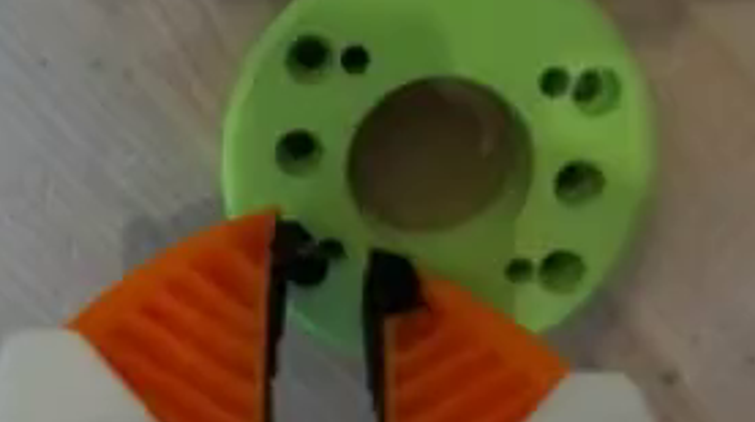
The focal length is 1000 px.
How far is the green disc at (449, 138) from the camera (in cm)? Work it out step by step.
Actual span ~ 8.6 cm
Edge pixels: (224, 158), (650, 122)
Span in pixels = sqrt((650 - 224)**2 + (158 - 122)**2) = 428 px
Distance from the camera = focal length * actual span / span in pixels = 1000 * 8.6 / 428 = 20.1 cm
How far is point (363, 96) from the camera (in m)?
0.207
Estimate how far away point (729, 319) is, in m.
0.233
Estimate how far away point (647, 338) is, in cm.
23.4
